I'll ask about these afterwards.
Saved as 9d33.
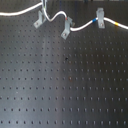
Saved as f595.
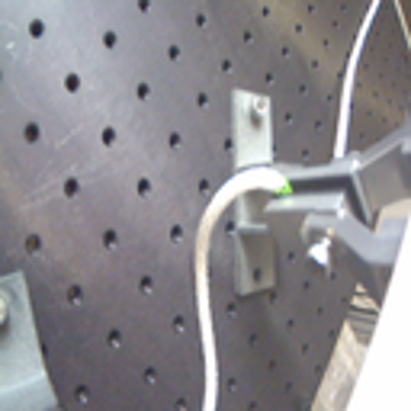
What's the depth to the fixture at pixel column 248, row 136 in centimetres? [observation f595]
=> Roughly 19.2 cm
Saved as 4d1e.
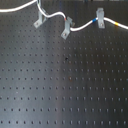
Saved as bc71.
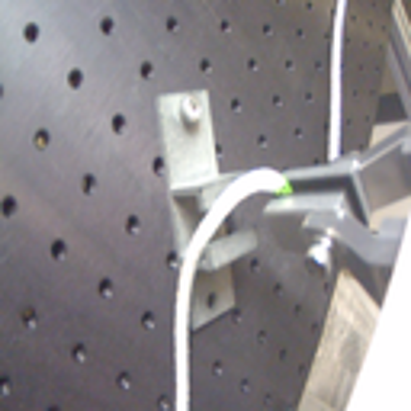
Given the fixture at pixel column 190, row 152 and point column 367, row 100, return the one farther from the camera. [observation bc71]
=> Point column 367, row 100
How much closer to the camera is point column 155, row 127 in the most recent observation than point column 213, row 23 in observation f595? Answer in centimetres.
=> 2.5 cm
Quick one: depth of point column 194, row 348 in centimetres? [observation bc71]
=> Roughly 16.9 cm
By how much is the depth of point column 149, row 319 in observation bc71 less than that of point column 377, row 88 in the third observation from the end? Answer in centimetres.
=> 14.3 cm
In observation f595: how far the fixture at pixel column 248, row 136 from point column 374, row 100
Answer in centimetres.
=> Roughly 18.1 cm
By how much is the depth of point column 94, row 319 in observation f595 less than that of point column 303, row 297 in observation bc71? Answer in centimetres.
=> 8.1 cm
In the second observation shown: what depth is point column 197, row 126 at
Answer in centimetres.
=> Roughly 17.4 cm
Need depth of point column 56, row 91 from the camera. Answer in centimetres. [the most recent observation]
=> Roughly 12.8 cm
